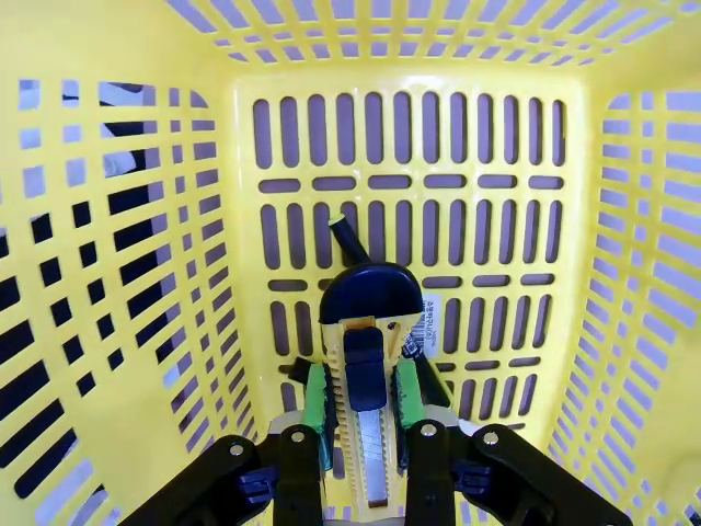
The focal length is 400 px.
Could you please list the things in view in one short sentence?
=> A yellow slotted plastic basket, a utility knife held by a gripper with green pads, some black items and a white label are in view.
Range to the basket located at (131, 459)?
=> 11.4 cm
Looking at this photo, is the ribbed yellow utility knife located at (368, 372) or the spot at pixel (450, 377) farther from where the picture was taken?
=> The spot at pixel (450, 377)
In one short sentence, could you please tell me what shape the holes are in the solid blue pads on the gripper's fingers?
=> The pads on the gripper's fingers are green rather than blue, and no holes are visible in them.
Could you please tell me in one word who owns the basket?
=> Unknown
